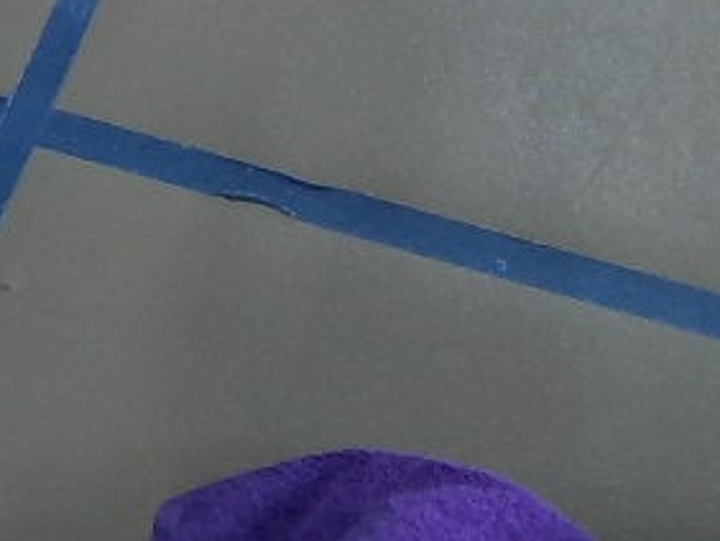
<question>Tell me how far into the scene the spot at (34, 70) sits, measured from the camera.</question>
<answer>10.7 inches</answer>
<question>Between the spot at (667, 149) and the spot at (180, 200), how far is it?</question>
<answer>4.3 inches</answer>
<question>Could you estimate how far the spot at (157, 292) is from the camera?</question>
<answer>10.0 inches</answer>
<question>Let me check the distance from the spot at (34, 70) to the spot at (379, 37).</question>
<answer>3.2 inches</answer>
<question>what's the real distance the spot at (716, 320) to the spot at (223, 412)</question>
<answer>4.2 inches</answer>
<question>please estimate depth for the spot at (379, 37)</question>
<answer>10.8 inches</answer>
